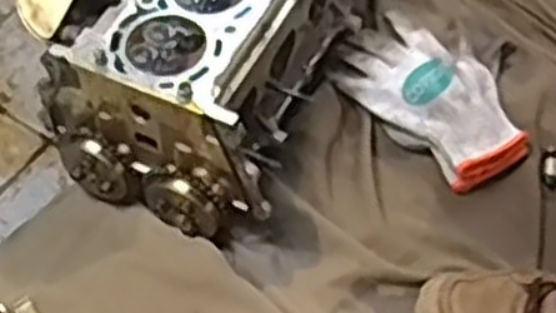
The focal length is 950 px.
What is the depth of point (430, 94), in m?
0.94
